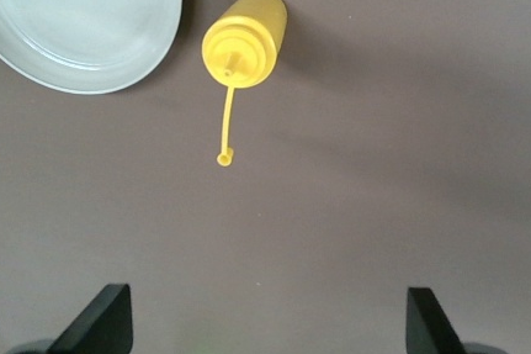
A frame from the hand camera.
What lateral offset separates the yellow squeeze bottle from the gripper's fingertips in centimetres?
2.6 centimeters to the left
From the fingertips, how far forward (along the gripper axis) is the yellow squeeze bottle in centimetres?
14.1 centimeters
